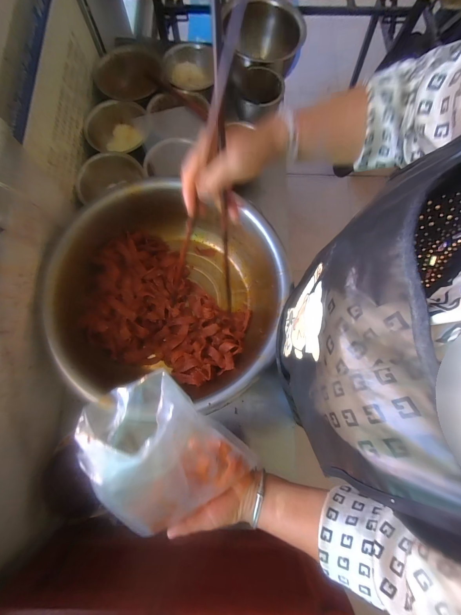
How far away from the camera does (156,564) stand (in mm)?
502

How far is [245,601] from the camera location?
0.431 m

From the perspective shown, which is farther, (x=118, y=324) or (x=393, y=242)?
(x=118, y=324)

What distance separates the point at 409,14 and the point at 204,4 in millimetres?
805

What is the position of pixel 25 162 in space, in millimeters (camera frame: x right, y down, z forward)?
(-421, -297, 523)

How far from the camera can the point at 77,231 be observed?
2.071ft

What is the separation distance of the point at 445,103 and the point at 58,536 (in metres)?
0.965

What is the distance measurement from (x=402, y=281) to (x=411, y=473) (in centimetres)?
11.7

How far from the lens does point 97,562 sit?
499 mm

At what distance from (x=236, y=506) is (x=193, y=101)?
1.039 metres

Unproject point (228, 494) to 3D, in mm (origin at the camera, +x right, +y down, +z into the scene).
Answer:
(-3, 262, 358)

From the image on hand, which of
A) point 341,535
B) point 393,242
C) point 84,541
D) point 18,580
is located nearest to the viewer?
point 393,242

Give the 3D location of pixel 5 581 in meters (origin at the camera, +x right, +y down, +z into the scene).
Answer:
(-0.386, 0.471, 0.437)

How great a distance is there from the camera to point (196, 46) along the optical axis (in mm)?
879

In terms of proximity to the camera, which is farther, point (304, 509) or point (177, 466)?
point (304, 509)

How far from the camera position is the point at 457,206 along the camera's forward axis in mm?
159

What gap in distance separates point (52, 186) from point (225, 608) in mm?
911

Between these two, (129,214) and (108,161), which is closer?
(129,214)

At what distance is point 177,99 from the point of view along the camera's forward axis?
80.5 centimetres

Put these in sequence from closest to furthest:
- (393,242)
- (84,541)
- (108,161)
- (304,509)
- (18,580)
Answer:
(393,242)
(304,509)
(18,580)
(84,541)
(108,161)

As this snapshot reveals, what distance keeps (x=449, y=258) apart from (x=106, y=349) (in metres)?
0.693

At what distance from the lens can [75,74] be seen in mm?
738

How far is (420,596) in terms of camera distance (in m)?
0.221
